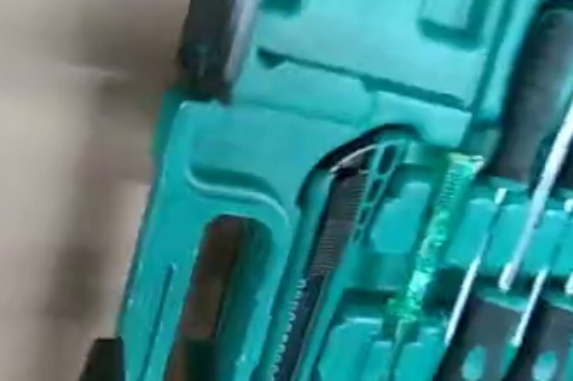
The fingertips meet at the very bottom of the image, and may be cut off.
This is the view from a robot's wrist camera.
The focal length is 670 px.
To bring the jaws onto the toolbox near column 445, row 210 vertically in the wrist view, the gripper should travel 14 millimetres up.
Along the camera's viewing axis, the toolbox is 277 millimetres out.
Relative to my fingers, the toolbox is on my right.
